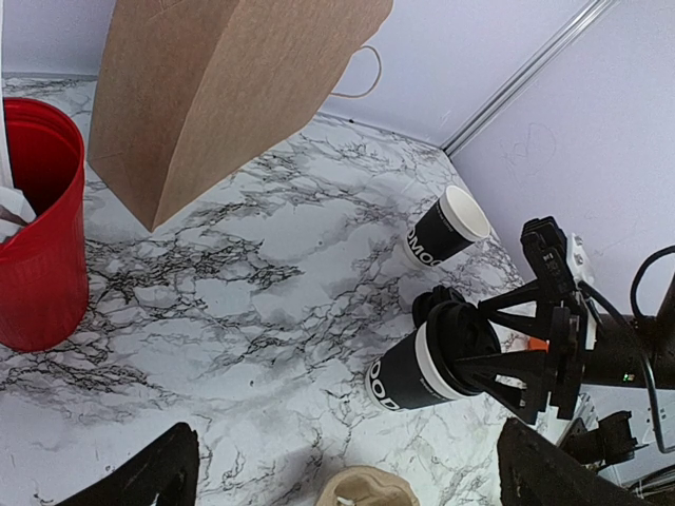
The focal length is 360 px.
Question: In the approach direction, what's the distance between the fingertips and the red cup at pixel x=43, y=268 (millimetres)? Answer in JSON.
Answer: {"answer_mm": 65}

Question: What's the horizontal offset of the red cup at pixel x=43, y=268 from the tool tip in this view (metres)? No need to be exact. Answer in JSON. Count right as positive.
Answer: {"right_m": -0.16}

